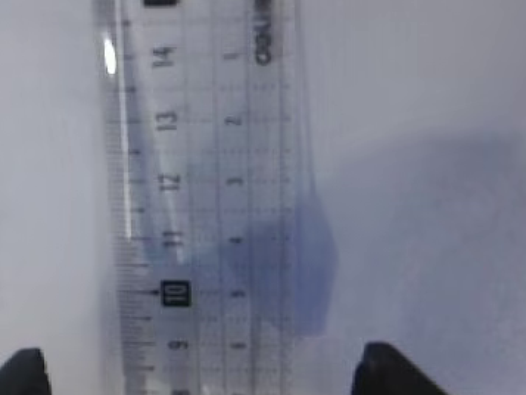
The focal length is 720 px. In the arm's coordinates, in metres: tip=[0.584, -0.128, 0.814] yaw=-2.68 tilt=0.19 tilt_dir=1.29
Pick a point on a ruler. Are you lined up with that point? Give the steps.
Ruler: pixel (198, 21)
Spot straight below the gripper: (203, 318)
Error right in the picture ≈ -0.003 m
Error up in the picture ≈ 0.053 m
Picture right, in the arm's axes = (cos(yaw), sin(yaw)) = (cos(-2.68), sin(-2.68)) = (-0.895, -0.445)
Picture up, in the arm's axes = (-sin(yaw), cos(yaw)) = (0.445, -0.895)
Move = error right × picture right + error up × picture up = -0.003 × (-0.895, -0.445) + 0.053 × (0.445, -0.895) = (0.026, -0.046) m
Goal = tip + move = (0.584, -0.128) + (0.026, -0.046) = (0.610, -0.174) m
Distance to move = √(0.026² + (-0.046)²) = 0.053 m
Lined up (within 0.02 m)? 0.053 ≥ 0.02, so no
